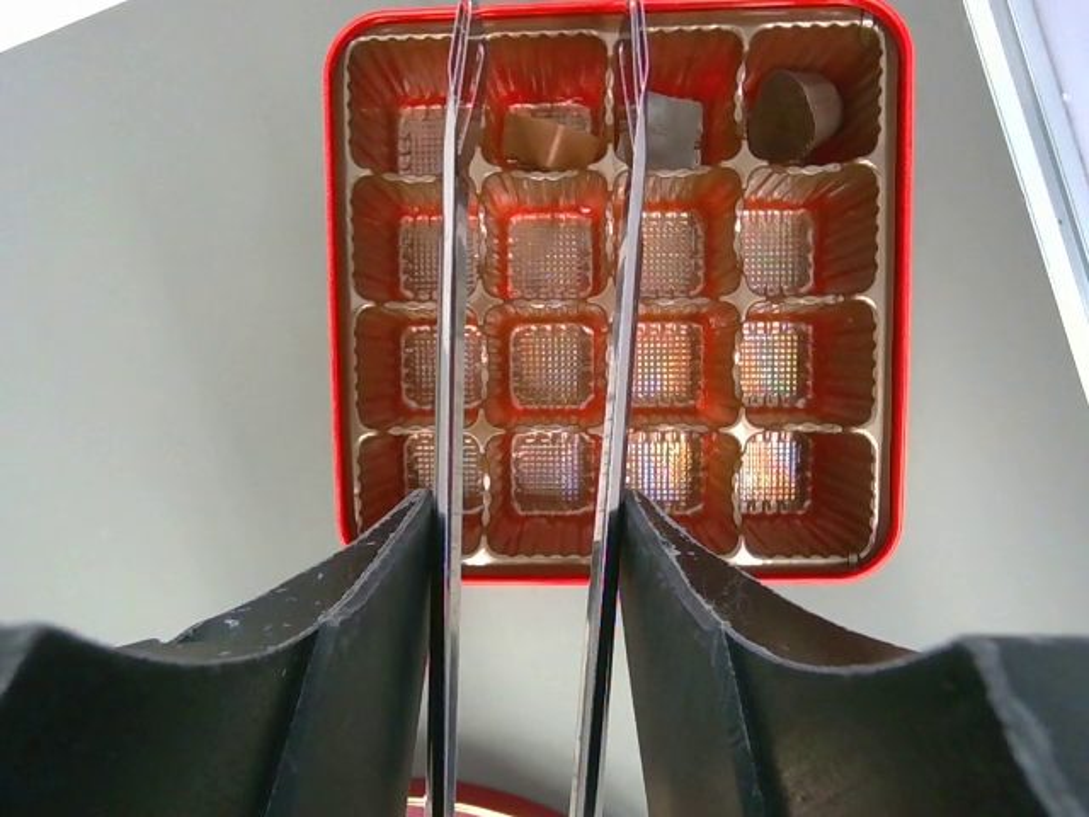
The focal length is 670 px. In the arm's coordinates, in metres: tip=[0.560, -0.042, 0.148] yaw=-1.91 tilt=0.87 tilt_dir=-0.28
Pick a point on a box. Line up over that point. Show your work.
Box: pixel (897, 256)
Going straight down, the gripper lands at: (549, 462)
Offset right in the picture ≈ 0.109 m
Offset up in the picture ≈ 0.070 m
Picture right, in the arm's axes = (cos(yaw), sin(yaw)) = (cos(-1.91), sin(-1.91)) = (-0.333, -0.943)
Picture up, in the arm's axes = (-sin(yaw), cos(yaw)) = (0.943, -0.333)
Move = offset right × picture right + offset up × picture up = 0.109 × (-0.333, -0.943) + 0.070 × (0.943, -0.333) = (0.030, -0.126) m
New position = tip + move = (0.560, -0.042) + (0.030, -0.126) = (0.590, -0.168) m
Distance to move = √(0.030² + (-0.126)²) = 0.130 m
Already lined up (within 0.02 m)? 0.130 ≥ 0.02, so no
